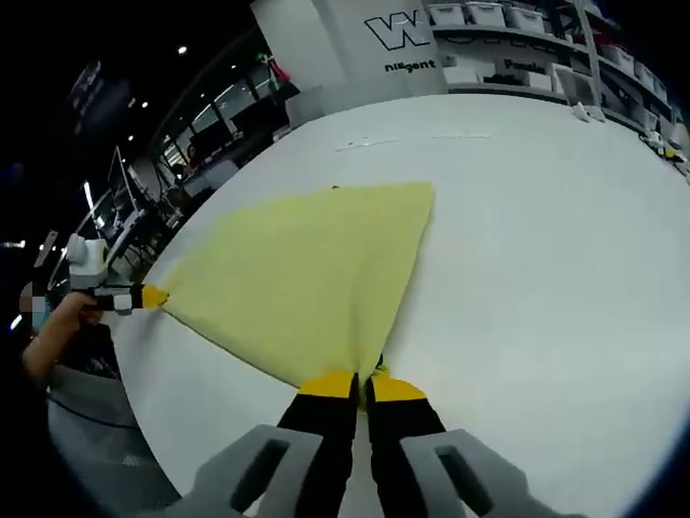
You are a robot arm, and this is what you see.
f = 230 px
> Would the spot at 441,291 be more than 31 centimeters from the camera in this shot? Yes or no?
no
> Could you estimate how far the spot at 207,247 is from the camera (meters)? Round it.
0.31 meters
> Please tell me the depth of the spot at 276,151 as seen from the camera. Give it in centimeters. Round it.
64 centimeters
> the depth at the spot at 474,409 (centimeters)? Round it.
9 centimeters
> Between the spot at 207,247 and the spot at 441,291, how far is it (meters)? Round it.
0.34 meters
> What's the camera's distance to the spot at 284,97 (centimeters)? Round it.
183 centimeters
